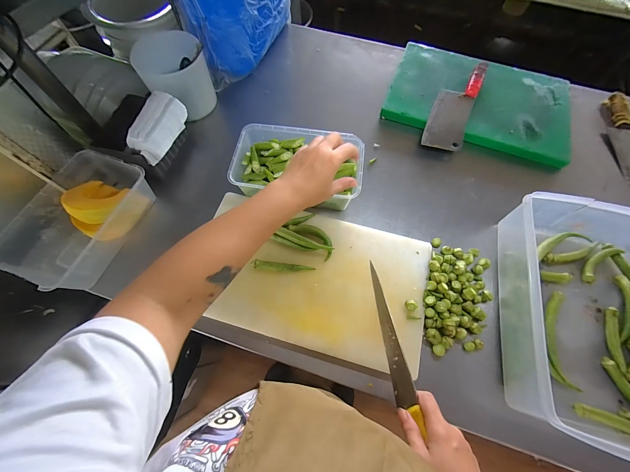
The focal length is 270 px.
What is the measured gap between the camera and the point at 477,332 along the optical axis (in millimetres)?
458

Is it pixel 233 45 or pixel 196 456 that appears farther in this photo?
pixel 233 45

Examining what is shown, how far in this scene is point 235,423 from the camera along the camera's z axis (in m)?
0.200

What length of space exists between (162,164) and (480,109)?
77.0 centimetres

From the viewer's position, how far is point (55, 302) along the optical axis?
2.058 ft

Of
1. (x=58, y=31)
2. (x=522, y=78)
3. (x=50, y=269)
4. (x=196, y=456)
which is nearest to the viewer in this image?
(x=196, y=456)

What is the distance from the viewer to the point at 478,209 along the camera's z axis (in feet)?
1.887

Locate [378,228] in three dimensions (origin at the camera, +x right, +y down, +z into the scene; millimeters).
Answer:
(130, -15, 547)

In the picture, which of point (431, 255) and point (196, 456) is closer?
point (196, 456)

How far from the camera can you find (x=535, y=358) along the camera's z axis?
0.368 meters

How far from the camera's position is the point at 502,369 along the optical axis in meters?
0.440

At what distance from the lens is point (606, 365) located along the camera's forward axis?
0.443m

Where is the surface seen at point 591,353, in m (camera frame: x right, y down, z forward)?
(0.476, 0.202, 0.457)

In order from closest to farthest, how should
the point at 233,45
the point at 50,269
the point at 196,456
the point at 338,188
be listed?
the point at 196,456
the point at 338,188
the point at 50,269
the point at 233,45

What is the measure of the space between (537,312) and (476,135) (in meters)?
0.431

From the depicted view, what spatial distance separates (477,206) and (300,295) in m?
0.430

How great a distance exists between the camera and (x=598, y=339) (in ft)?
1.529

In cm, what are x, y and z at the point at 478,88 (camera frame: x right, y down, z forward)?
(41.8, -37.8, 67.9)

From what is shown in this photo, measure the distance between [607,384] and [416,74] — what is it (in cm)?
77.5

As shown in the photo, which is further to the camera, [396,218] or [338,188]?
[396,218]

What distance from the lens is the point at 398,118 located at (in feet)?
2.164

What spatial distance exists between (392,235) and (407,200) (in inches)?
4.07

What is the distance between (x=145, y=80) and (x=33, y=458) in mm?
677
